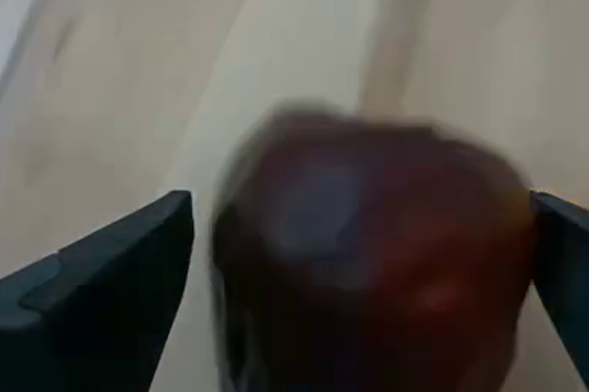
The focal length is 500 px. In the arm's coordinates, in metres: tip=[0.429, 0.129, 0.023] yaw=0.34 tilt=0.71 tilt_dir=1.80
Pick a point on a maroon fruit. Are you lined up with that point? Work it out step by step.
Maroon fruit: pixel (374, 234)
Where the gripper would land if lowered straight down: (359, 211)
Offset right in the image ≈ -0.004 m
Offset up in the image ≈ -0.009 m
Image right, in the arm's axes = (cos(yaw), sin(yaw)) = (cos(0.34), sin(0.34)) = (0.943, 0.333)
Image up, in the arm's axes = (-sin(yaw), cos(yaw)) = (-0.333, 0.943)
Move = offset right * image right + offset up * image up = -0.004 * (0.943, 0.333) + (-0.009) * (-0.333, 0.943) = (-0.001, -0.010) m
Target = tip + move = (0.429, 0.129) + (-0.001, -0.010) = (0.428, 0.119) m
Length of the move = sqrt((-0.001)^2 + (-0.010)^2) = 0.010 m
Lined up (within 0.02 m)? 0.010 < 0.02, so yes
